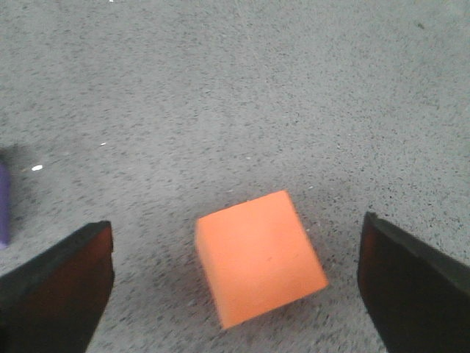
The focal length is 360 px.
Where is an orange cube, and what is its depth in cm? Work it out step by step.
Pixel: (261, 265)
Edges: (234, 206), (276, 307)
Size in pixels = sqrt((276 - 234)^2 + (307 - 206)^2) = 109 px
Actual size ≈ 6.1 cm
Depth = focal length * actual size / size in pixels = 360 * 6.1 / 109 = 20.1 cm
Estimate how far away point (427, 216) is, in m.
0.309
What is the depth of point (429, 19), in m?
0.433
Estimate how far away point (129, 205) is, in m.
0.280
